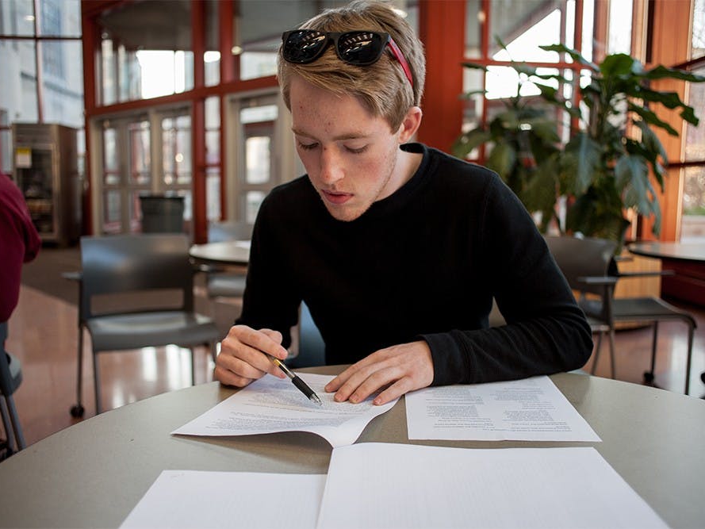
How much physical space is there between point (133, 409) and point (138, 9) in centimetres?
782

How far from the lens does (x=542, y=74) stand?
3375 mm

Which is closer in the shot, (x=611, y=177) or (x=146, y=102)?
(x=611, y=177)

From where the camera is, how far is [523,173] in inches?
141

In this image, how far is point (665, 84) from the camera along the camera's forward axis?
364 centimetres

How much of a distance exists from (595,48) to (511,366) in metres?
3.96

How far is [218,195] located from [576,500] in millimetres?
6269

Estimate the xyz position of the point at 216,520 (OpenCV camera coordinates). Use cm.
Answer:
(-12, 23, 51)

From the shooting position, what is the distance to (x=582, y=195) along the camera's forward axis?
3.46 metres

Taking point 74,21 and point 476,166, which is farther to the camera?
point 74,21

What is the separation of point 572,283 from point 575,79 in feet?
6.00

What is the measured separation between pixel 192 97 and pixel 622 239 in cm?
489

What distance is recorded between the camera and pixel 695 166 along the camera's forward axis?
410cm

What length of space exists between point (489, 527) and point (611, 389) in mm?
435

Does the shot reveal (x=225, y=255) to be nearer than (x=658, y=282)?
Yes

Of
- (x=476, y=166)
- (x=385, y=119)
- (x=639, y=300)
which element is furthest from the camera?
(x=639, y=300)

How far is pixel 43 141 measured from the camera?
9.14 m

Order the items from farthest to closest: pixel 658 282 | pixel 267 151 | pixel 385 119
pixel 267 151 → pixel 658 282 → pixel 385 119

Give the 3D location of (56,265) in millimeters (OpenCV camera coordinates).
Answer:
(-3855, 10, 7498)

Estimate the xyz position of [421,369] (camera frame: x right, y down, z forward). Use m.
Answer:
(0.10, 0.15, 0.83)

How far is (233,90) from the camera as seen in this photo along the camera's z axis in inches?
235

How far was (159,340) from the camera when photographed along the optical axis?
2337mm

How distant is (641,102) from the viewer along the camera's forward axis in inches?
156
